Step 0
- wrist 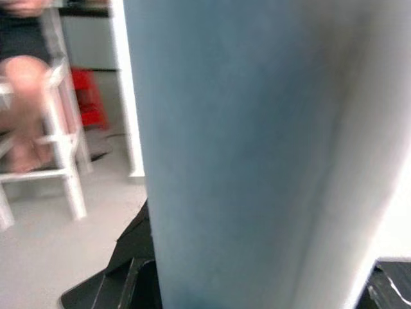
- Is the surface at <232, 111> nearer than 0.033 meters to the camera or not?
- No.
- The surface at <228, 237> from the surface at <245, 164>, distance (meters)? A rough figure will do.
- About 0.02 meters.
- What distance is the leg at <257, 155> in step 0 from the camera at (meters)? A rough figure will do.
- About 0.06 meters.
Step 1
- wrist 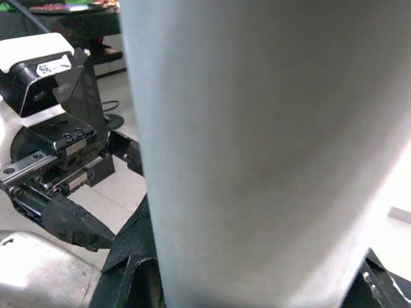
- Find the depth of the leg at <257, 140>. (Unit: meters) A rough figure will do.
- About 0.05 meters.
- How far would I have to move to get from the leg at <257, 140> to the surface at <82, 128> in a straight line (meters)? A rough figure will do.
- About 0.19 meters.
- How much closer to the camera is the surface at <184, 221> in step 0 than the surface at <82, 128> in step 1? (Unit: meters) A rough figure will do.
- 0.15 meters.
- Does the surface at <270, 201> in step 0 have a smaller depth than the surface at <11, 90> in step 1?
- Yes.
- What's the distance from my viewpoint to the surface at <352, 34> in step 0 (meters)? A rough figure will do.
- About 0.05 meters.
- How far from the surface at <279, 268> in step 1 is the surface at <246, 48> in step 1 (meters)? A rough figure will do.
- About 0.05 meters.
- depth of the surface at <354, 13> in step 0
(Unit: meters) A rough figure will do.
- About 0.05 meters.
